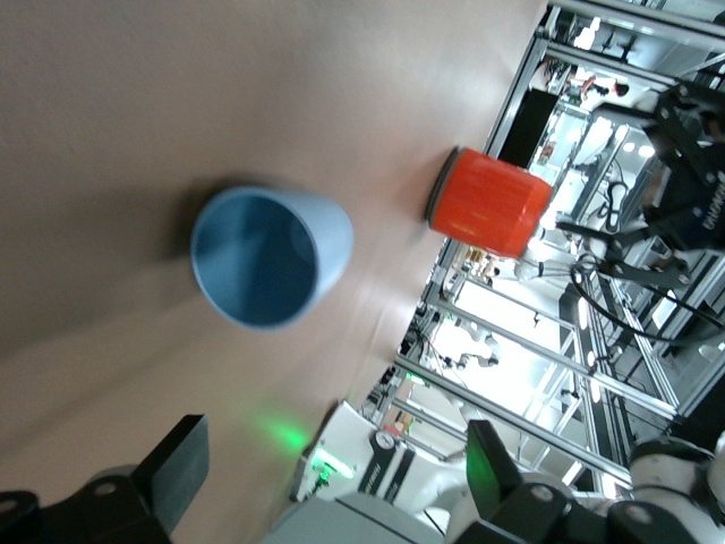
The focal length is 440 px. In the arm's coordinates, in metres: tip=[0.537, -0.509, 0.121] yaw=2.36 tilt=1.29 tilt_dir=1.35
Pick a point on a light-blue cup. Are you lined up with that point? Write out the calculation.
Light-blue cup: at (270, 248)
Spot straight below the gripper: (89, 300)
Gap right in the picture ≈ 0.097 m
Gap up in the picture ≈ -0.076 m (measured in the arm's xy plane; from this camera angle, the point appears above the landing spot)
Picture right, in the arm's axes = (cos(yaw), sin(yaw)) = (cos(2.36), sin(2.36)) = (-0.710, 0.704)
Picture up, in the arm's axes = (-sin(yaw), cos(yaw)) = (-0.704, -0.710)
Move = gap right × picture right + gap up × picture up = 0.097 × (-0.710, 0.704) + (-0.076) × (-0.704, -0.710) = (-0.015, 0.122) m
Target = tip + move = (0.537, -0.509) + (-0.015, 0.122) = (0.522, -0.387) m
Distance to move = √((-0.015)² + 0.122²) = 0.123 m
Lined up (within 0.02 m)? 0.123 ≥ 0.02, so no
